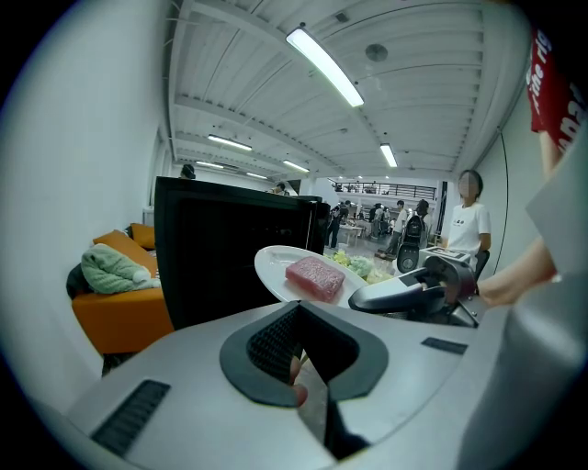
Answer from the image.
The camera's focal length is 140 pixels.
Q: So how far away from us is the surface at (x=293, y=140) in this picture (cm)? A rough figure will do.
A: The depth is 329 centimetres.
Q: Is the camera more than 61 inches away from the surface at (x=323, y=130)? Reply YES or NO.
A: YES.
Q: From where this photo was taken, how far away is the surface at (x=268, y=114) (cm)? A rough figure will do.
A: Close to 227 centimetres.
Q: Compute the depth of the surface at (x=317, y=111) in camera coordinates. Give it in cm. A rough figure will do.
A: 206 centimetres, roughly.
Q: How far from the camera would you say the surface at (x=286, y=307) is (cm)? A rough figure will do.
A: 9 centimetres or so.
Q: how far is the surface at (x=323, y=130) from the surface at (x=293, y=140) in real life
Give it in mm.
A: Around 929 millimetres.
